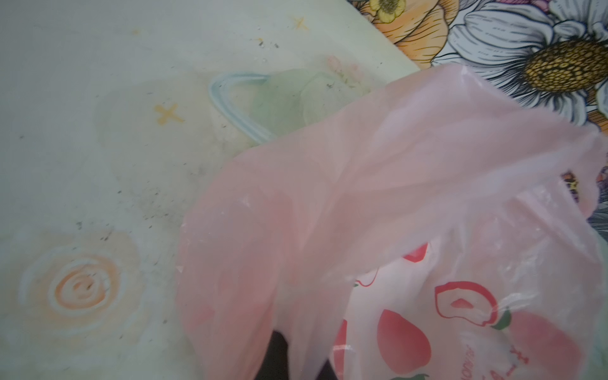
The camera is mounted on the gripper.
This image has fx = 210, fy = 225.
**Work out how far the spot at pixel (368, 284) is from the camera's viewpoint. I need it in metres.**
0.197 metres or so.

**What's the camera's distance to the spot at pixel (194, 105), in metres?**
The depth is 0.203 metres.

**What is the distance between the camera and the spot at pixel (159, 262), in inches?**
About 6.2 inches from the camera.

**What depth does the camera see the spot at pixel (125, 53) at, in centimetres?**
About 19.1 centimetres.

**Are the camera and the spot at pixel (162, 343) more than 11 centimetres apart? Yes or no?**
Yes.

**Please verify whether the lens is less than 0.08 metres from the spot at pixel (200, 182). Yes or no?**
No.

